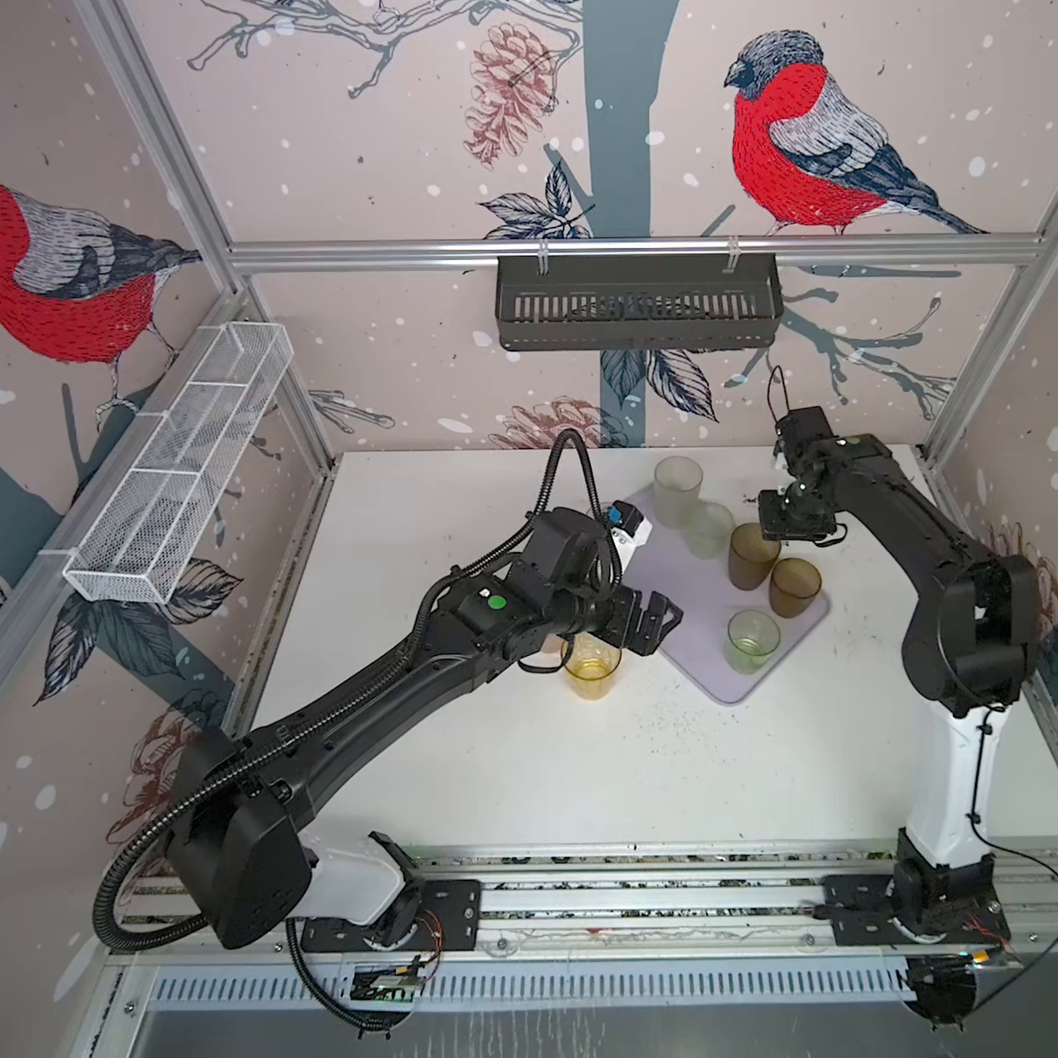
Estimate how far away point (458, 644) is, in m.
0.518
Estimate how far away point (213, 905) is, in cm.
41.7
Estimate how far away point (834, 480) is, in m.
0.703
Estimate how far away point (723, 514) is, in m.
1.048
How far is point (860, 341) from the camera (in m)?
1.101
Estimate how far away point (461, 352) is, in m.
1.102
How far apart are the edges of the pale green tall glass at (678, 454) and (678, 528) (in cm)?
12.8
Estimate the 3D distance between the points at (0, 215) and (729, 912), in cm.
106.3
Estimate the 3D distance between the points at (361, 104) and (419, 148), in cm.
8.3
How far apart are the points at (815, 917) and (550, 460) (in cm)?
60.4
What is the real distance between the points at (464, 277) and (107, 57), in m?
0.471
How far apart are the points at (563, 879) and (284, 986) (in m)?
0.322
